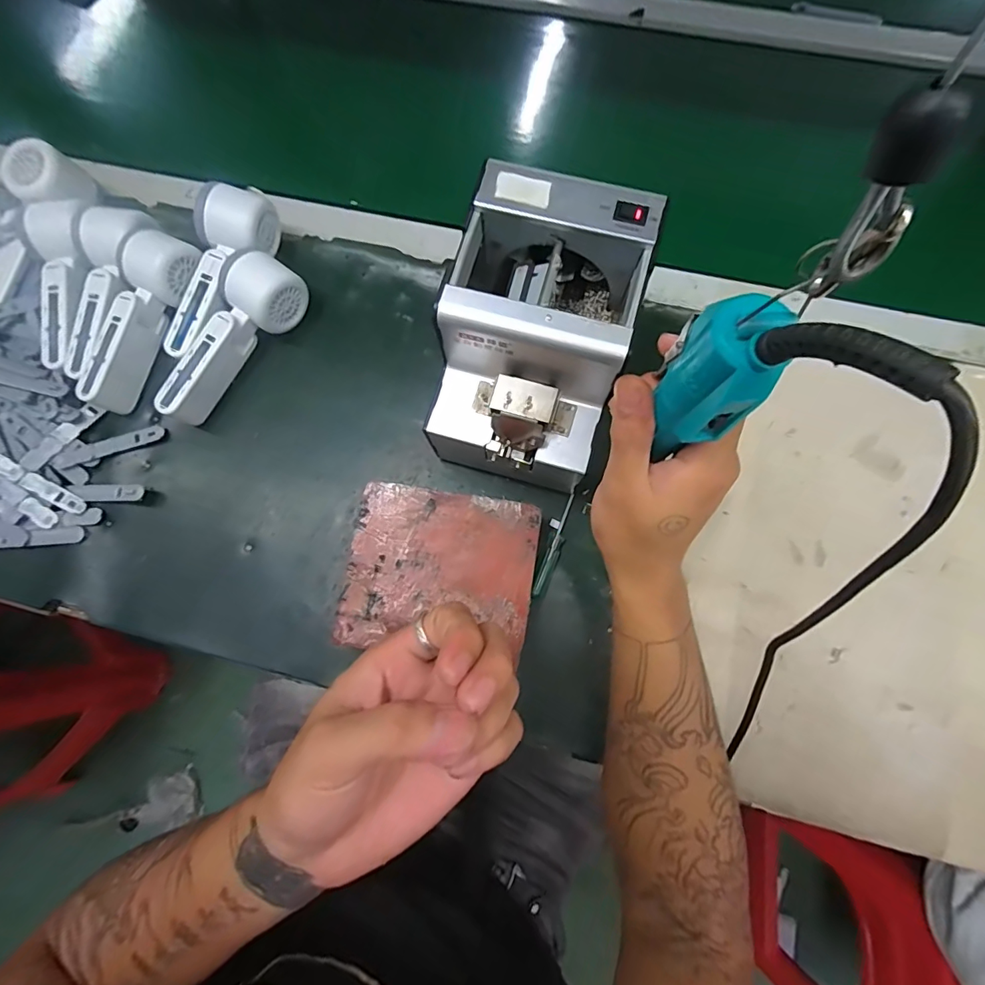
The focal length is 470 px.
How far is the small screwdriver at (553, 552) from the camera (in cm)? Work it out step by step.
Edge pixels: (570, 493), (542, 593)
Physical size across the view ≈ 8.9 cm
Size in the image = √((570 − 542)² + (593 − 493)²) = 104 px
Distance from the camera = focal length × physical size / size in the image = 470 × 8.9 / 104 = 40.2 cm
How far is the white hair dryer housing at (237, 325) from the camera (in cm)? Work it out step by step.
Edge pixels: (268, 254), (190, 425)
Physical size across the view ≈ 16.8 cm
Size in the image = √((268 − 190)² + (425 − 254)²) = 188 px
Distance from the camera = focal length × physical size / size in the image = 470 × 16.8 / 188 = 42.0 cm
